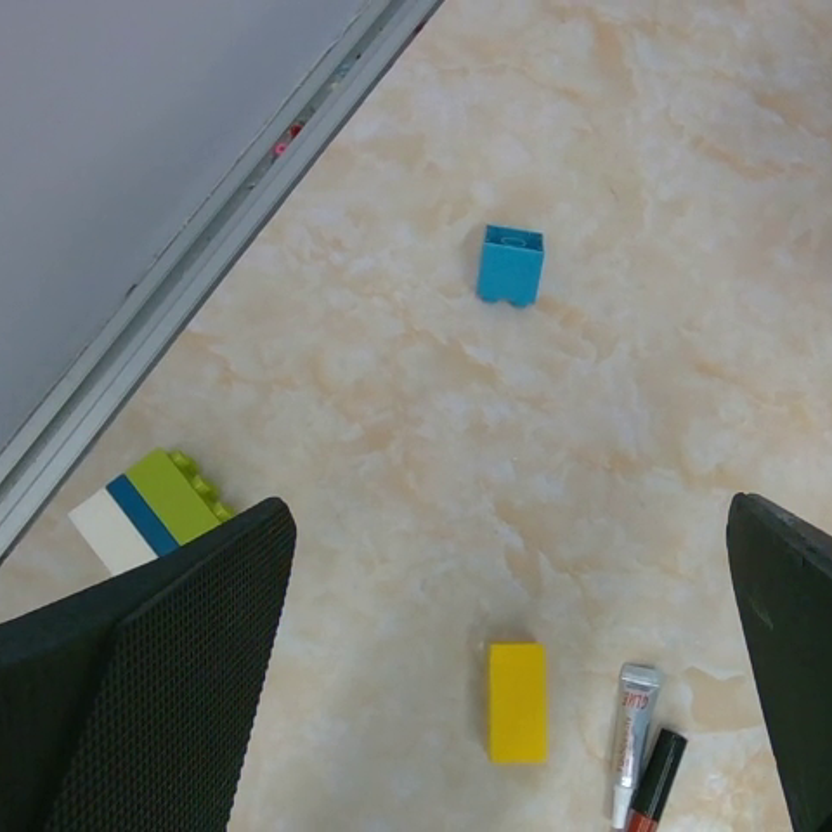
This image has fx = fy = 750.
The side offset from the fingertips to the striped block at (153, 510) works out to 0.16 metres left.
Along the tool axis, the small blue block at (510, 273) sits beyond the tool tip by 0.22 metres.
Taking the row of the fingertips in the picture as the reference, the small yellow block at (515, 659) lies below it.
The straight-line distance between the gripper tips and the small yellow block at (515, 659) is 0.20 metres.
